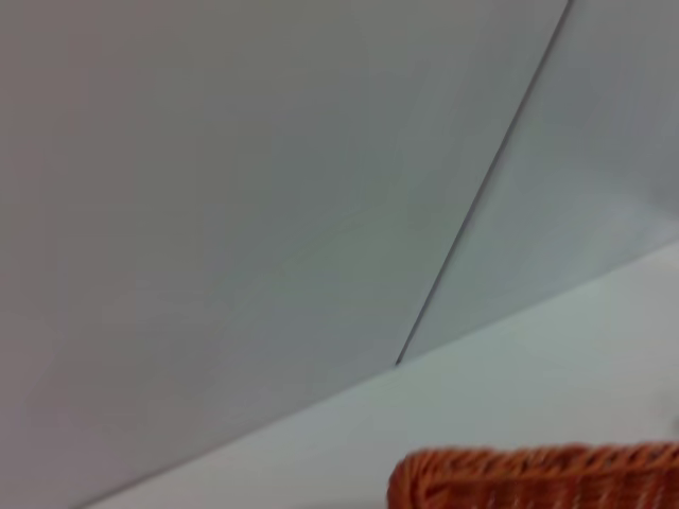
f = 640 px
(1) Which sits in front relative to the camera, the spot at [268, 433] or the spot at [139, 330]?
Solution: The spot at [139, 330] is closest.
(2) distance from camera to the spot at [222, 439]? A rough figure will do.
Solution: The depth is 371mm.
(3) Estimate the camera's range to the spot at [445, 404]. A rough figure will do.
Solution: Depth: 455mm.
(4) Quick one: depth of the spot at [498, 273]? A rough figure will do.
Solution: 481mm, roughly.
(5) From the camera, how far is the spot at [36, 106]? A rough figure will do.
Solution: About 186mm from the camera.
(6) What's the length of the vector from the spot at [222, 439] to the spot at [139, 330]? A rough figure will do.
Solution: The distance is about 125mm.
